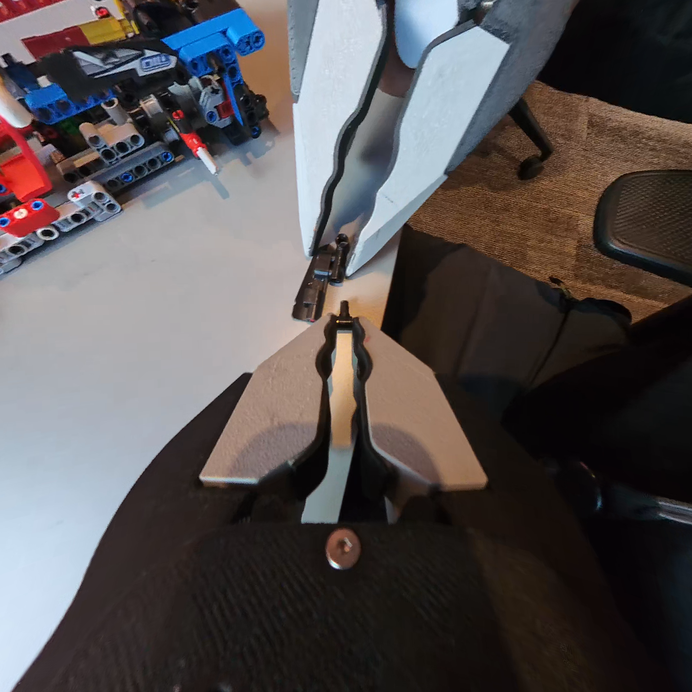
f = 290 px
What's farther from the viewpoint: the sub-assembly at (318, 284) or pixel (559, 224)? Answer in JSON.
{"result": "pixel (559, 224)"}
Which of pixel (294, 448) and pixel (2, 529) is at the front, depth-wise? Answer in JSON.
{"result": "pixel (294, 448)"}
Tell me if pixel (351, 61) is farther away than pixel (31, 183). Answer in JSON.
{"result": false}
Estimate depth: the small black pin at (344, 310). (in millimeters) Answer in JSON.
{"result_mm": 150}
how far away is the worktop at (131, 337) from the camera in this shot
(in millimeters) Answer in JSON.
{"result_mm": 149}
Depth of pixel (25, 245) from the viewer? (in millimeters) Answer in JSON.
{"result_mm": 149}
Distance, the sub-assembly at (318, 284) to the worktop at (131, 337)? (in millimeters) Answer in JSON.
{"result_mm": 100}
